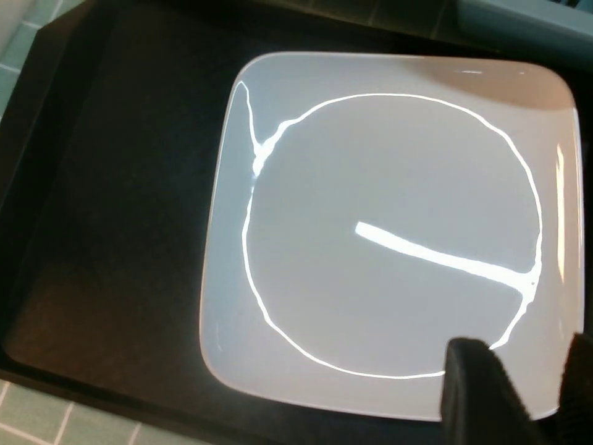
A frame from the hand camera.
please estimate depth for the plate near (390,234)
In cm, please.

38.0 cm

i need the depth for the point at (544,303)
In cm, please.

35.9 cm

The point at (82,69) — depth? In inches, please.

16.6 in

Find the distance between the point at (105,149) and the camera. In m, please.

0.416 m

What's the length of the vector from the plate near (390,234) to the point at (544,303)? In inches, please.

4.3 in

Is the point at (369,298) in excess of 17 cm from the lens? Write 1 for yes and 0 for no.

1

